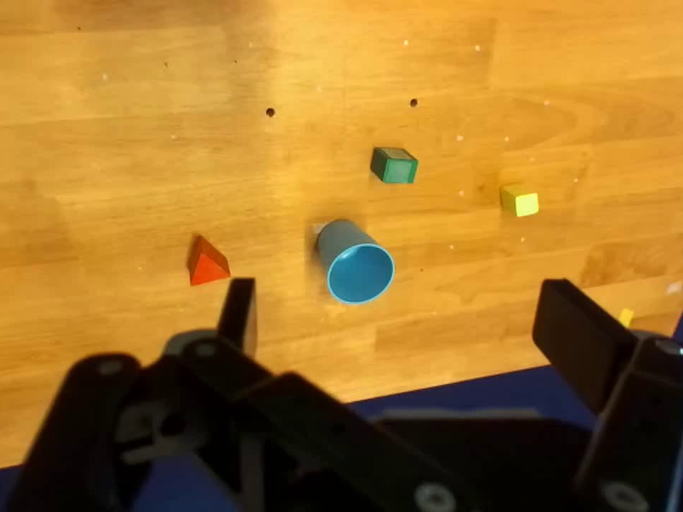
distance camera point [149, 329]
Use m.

Estimated at 0.647 m.

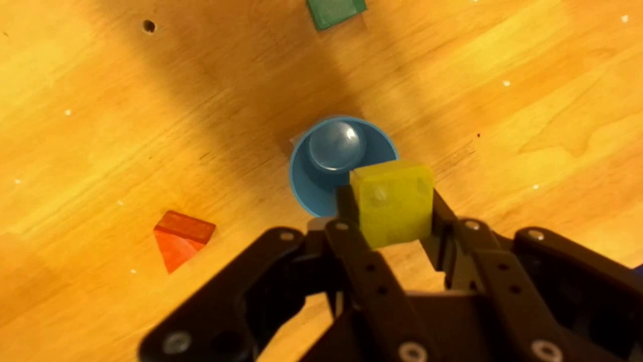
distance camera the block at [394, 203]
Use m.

Estimated at 0.143 m.

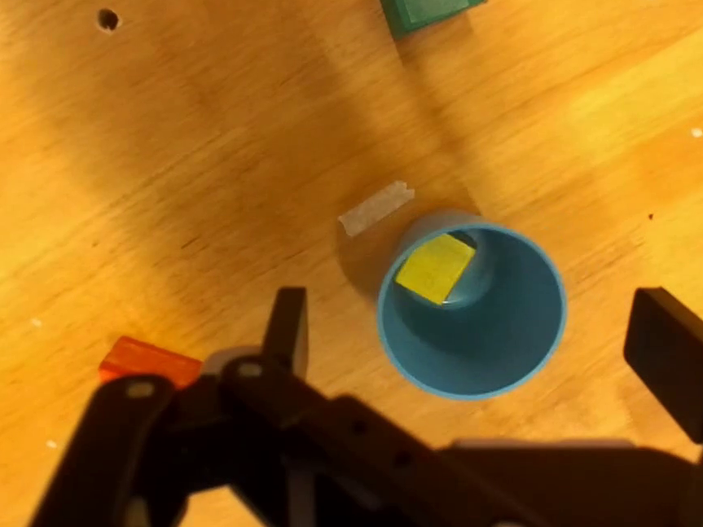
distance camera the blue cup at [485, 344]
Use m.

Estimated at 0.302 m.

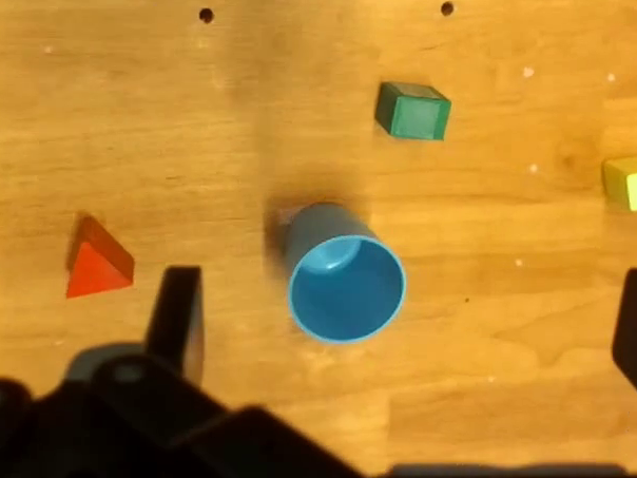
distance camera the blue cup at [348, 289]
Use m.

Estimated at 0.588 m.

